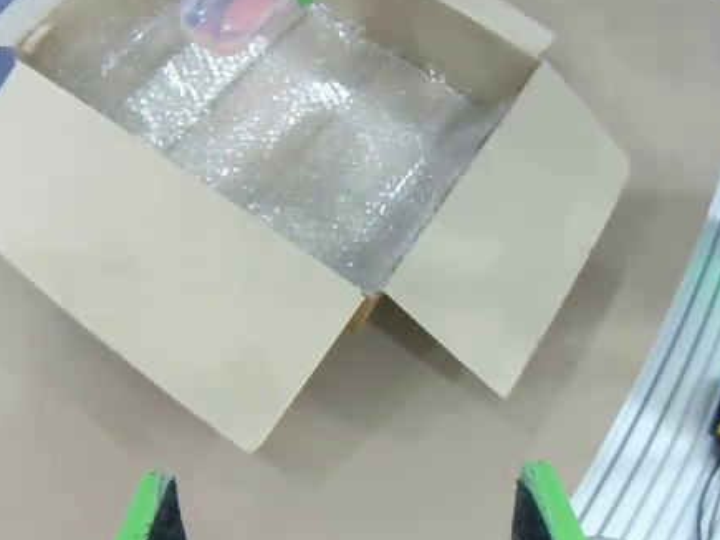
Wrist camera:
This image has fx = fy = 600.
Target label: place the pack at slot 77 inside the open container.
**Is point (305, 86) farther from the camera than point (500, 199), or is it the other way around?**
Point (305, 86) is deeper.

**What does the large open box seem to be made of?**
Cardboard

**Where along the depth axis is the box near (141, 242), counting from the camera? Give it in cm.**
Looks like 39.1 cm.

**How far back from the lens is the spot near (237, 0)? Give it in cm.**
Maybe 42.3 cm.

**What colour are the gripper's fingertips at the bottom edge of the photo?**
Bright green and black

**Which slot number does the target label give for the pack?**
The label gives slot 77 for the pack.

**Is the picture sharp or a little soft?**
The picture is a little soft, with fine details slightly blurred.

